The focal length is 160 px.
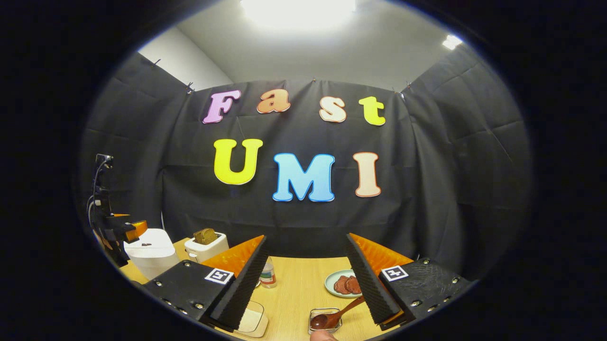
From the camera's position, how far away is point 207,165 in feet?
2.697

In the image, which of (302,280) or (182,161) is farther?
(182,161)

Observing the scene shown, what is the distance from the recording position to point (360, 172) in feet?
2.758

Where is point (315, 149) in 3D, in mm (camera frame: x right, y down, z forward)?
(62, -154, 872)

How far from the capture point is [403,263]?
7.4cm

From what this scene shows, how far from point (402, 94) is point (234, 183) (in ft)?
5.056

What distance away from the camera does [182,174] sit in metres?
0.793

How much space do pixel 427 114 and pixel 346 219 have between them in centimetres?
95.9

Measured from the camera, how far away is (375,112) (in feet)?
3.085

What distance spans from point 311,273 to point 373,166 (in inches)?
28.77

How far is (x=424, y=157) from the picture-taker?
0.708 meters

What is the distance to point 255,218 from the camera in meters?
0.794

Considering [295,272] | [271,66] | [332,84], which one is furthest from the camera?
[271,66]

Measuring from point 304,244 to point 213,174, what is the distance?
0.712 m

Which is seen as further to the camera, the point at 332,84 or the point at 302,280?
the point at 332,84

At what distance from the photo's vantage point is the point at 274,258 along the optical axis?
647 mm

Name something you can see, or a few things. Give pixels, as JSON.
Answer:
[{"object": "small clear holder", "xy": [325, 321]}]

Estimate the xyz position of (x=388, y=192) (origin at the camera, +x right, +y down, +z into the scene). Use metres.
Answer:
(0.502, 0.136, 0.804)
